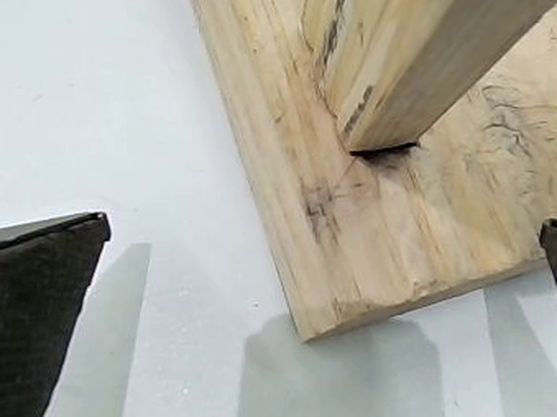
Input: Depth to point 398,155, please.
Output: 10.6 centimeters
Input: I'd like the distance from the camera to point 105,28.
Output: 13.3 centimeters
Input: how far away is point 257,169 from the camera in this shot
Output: 11.9 centimeters
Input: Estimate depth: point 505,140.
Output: 10.7 centimeters
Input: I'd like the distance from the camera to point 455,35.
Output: 6.4 centimeters
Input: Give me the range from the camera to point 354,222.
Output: 10.3 centimeters
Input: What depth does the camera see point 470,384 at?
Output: 11.7 centimeters
